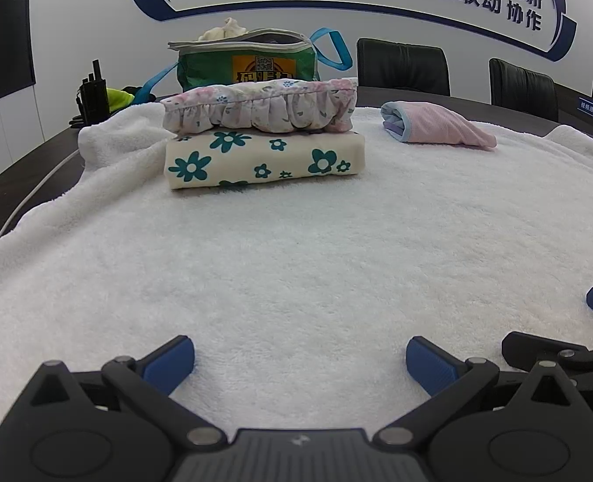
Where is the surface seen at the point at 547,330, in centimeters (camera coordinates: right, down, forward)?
(15.6, 5.3, 15.2)

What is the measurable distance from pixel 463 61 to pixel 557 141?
235.1 cm

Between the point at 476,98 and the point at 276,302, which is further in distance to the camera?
the point at 476,98

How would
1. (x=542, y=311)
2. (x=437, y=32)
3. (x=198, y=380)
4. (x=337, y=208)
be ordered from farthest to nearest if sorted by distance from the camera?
(x=437, y=32) → (x=337, y=208) → (x=542, y=311) → (x=198, y=380)

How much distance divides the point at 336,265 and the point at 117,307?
0.141 metres

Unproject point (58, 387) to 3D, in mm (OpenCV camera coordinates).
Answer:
(-73, 43, 72)

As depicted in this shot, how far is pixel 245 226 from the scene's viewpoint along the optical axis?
0.802 feet

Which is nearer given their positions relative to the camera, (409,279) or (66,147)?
(409,279)

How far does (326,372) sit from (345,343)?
0.065ft

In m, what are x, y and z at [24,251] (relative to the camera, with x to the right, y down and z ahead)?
(-0.233, 0.004, 0.207)

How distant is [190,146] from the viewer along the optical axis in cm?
27.4

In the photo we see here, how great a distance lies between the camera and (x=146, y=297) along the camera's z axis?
0.182 metres

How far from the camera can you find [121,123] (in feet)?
1.156

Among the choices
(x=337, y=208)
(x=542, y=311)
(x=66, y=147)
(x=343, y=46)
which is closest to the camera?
(x=542, y=311)

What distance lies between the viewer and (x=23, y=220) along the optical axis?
8.83 inches

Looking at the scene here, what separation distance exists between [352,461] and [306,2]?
2.744m

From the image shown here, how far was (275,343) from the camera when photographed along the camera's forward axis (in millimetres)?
157

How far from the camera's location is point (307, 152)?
285 millimetres

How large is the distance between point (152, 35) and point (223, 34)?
107.4 centimetres

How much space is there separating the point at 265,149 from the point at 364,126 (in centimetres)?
25.9

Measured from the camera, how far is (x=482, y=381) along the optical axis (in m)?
0.076

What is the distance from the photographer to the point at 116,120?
348 millimetres
